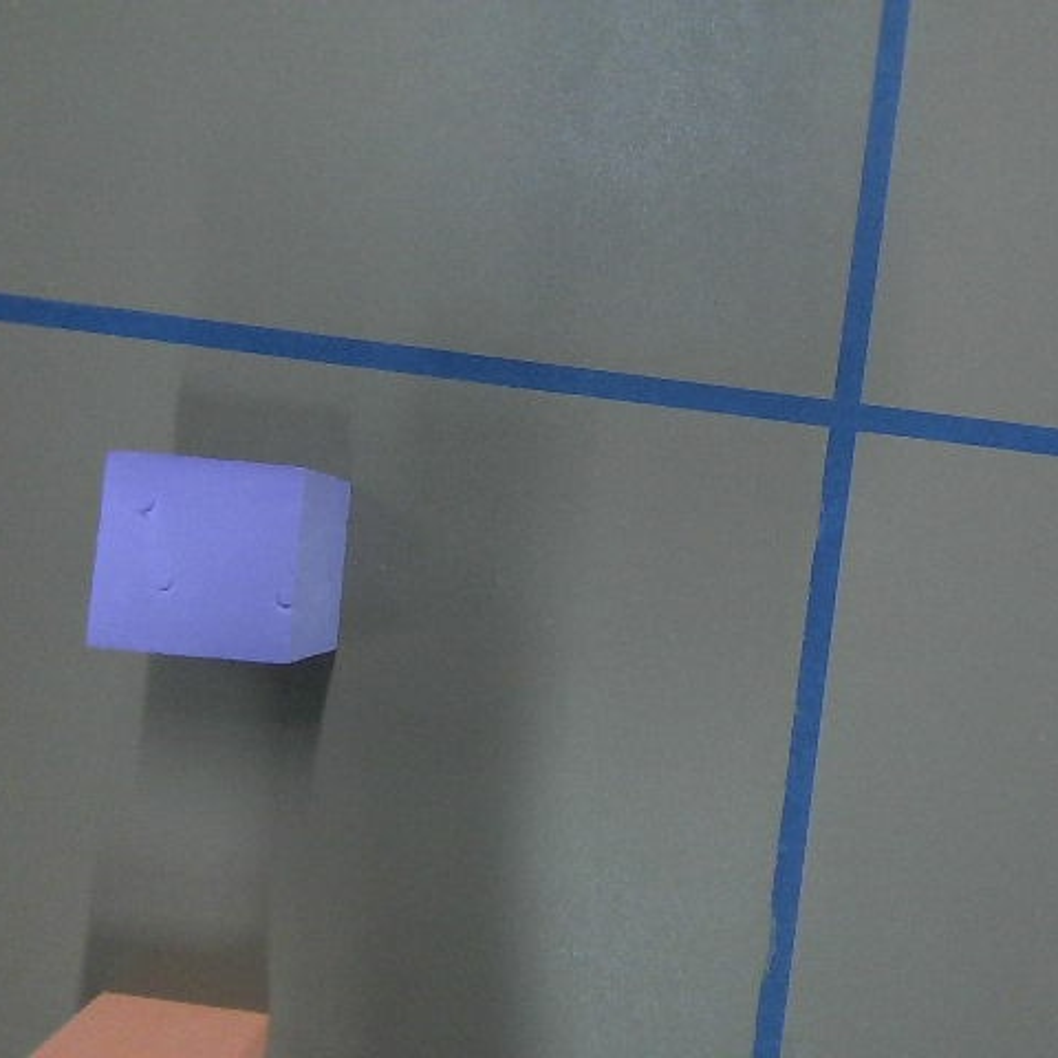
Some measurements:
How wide is the purple block, so I know how far to open the claw?
(A) 24 mm (B) 44 mm (C) 144 mm (D) 79 mm
=> D
How far does the purple block lie from the point of view of this shot?
(A) 556 mm (B) 306 mm
=> B
